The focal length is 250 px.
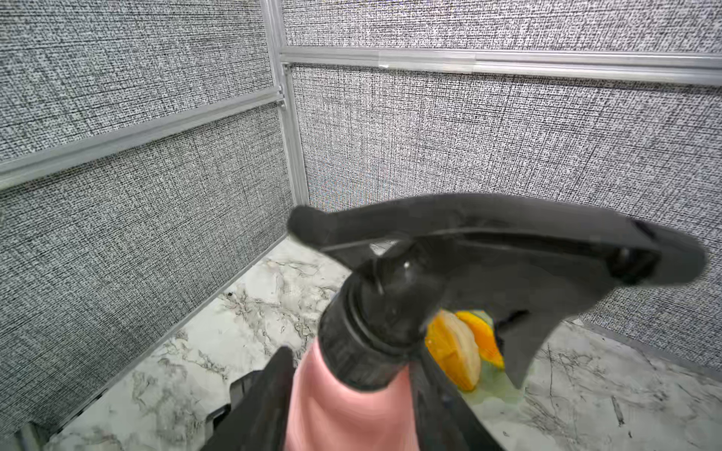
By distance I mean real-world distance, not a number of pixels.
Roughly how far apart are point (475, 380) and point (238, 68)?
0.79m

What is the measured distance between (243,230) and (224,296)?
0.18 metres

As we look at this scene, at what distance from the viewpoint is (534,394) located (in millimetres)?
460

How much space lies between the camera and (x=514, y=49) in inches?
16.53

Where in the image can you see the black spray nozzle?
[488,250]

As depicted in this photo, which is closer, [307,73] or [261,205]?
[307,73]

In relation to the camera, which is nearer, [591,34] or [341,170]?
[591,34]

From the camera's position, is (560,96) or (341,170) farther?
(341,170)

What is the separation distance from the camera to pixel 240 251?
758 mm

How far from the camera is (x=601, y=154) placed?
0.42 metres

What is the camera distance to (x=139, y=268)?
542 mm

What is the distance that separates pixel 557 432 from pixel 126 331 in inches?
33.55

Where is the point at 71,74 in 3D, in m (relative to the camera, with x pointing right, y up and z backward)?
(-0.436, 0.209, -0.390)

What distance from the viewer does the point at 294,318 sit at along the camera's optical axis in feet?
1.96

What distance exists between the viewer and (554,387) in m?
0.47

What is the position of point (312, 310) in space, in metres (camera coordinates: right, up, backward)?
(-0.097, -0.206, -0.614)

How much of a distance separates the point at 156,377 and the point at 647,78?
0.93m

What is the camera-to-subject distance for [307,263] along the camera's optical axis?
731 mm
